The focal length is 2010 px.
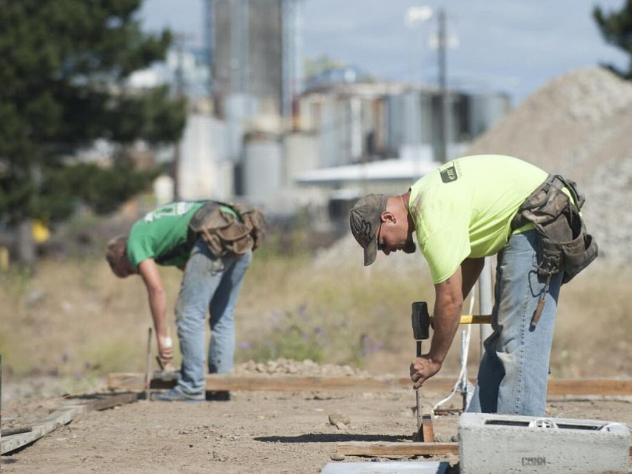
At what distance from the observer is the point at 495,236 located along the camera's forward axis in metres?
9.38

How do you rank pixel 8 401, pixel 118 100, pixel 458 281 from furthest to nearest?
pixel 118 100
pixel 8 401
pixel 458 281

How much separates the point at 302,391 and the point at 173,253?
1450mm

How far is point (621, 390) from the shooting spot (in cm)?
1419

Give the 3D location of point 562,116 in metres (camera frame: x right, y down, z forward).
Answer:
(6.62, -3.24, 54.11)

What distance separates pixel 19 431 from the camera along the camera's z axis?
11.3m

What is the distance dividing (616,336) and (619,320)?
875 mm

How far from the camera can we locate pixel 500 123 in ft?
185

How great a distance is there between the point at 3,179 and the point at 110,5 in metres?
4.51

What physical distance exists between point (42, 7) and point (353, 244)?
26.2 feet

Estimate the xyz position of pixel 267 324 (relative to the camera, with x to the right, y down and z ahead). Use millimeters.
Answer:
(-600, 1077, 24661)

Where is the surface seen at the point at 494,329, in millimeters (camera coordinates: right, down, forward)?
(856, 442, 9666)

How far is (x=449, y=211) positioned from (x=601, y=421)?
1180 mm

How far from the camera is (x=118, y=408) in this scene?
14097 mm

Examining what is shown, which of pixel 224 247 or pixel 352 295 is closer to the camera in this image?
pixel 224 247

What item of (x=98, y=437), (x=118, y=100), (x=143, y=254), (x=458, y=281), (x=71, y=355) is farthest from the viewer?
(x=118, y=100)

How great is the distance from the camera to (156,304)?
539 inches

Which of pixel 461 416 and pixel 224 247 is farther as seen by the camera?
pixel 224 247

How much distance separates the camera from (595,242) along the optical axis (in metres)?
9.60

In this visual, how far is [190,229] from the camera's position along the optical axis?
1415 cm

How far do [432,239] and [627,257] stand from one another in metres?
25.2

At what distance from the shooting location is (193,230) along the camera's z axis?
46.0 ft

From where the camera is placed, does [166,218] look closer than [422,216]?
No
